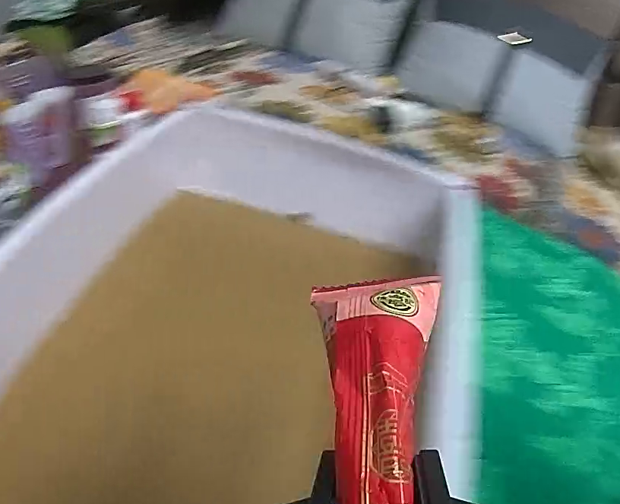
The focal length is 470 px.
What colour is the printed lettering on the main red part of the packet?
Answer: Gold
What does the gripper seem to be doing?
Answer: It seems to be holding a red packet while moving it over or near a white-sided box.
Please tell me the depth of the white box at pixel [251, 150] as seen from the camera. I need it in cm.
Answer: Maybe 47.0 centimeters.
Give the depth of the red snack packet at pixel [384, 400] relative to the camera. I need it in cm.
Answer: Depth: 10.9 centimeters.
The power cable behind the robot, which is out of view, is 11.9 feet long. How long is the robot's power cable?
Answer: 11.9 feet
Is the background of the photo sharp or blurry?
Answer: The background is blurry, as if the camera was moving.
